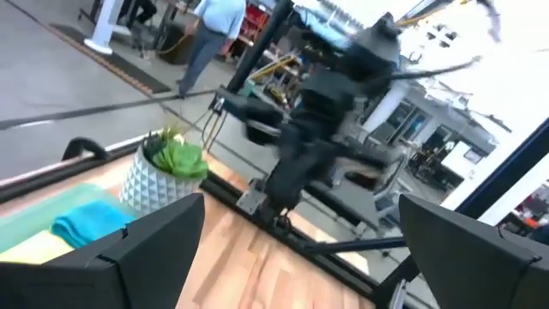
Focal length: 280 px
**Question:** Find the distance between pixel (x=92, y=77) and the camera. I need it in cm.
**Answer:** 259.7 centimetres

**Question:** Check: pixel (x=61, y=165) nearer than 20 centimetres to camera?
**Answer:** no

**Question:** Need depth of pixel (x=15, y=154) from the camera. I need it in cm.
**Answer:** 150.8 centimetres

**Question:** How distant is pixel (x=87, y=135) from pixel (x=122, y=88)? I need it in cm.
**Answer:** 98.2 centimetres

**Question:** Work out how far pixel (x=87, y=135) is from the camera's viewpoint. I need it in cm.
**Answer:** 194.0 centimetres

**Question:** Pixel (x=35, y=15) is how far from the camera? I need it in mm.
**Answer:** 3006 millimetres

